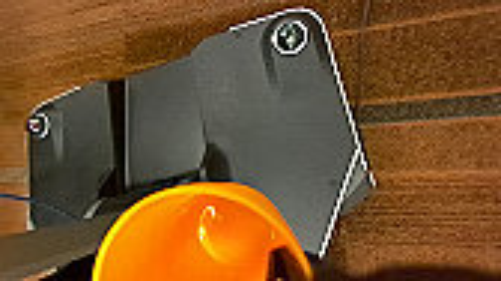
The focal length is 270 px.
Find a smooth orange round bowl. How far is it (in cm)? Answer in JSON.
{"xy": [201, 231], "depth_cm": 15.5}
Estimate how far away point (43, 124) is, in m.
0.557
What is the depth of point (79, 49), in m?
0.806
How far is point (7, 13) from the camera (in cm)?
87.8
